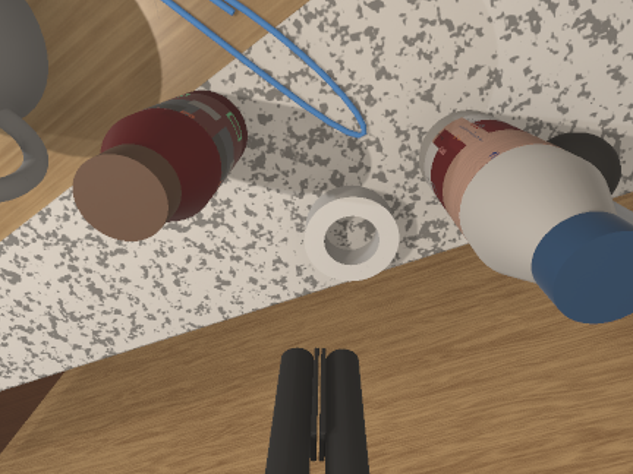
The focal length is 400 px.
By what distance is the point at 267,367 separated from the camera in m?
0.72

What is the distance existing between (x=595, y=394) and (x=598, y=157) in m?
0.40

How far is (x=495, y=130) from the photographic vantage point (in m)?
0.17

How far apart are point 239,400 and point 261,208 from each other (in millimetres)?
535

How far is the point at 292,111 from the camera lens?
0.704 ft

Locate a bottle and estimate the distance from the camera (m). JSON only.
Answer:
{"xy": [541, 217], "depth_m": 0.119}

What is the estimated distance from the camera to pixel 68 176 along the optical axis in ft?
0.77

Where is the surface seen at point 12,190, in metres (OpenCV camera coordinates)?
(-0.128, -0.020, 0.171)

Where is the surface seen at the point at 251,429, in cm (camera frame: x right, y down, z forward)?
(-9.9, 29.6, 61.2)

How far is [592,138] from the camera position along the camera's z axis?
0.620ft

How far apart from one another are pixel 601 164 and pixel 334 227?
141 millimetres

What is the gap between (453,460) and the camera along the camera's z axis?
1.497 ft

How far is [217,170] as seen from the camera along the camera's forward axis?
16.0 cm

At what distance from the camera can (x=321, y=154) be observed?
225 mm

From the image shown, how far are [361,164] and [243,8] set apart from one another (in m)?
0.10
